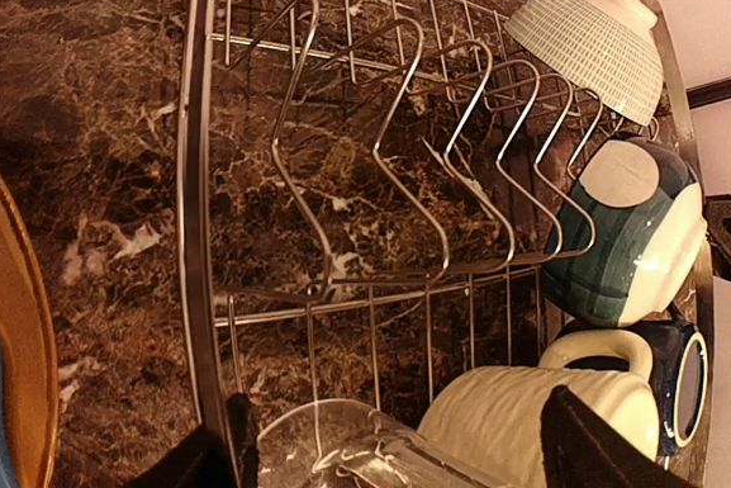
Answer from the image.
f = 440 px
The TCP must translate sideways to align with the yellow plate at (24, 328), by 4.4 in left.
Laterally, the white patterned bowl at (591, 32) lies away from the gripper tips by 4.0 in right.
The forward offset of the white patterned bowl from the gripper's fingertips along the gripper's pointing direction is 6.2 in.
